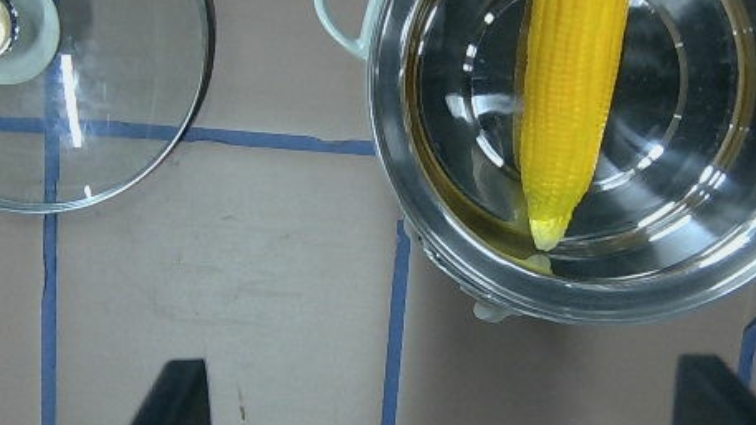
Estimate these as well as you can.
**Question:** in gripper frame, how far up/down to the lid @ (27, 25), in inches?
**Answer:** 2.9 up

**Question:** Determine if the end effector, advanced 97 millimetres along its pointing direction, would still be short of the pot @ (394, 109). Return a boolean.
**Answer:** true

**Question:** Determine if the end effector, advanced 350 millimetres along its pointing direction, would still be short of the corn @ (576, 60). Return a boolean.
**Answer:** false

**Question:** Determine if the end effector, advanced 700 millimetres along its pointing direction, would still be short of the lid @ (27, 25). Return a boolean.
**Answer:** false

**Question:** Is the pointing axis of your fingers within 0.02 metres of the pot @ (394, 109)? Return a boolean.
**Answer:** false

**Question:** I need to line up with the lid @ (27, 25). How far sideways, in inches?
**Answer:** 9.1 to the left

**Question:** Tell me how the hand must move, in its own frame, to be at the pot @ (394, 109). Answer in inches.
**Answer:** 0.5 to the left, 1.2 up, 9.0 forward

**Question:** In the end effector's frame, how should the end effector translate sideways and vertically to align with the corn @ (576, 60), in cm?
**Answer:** 8.4 to the right, 5.4 up

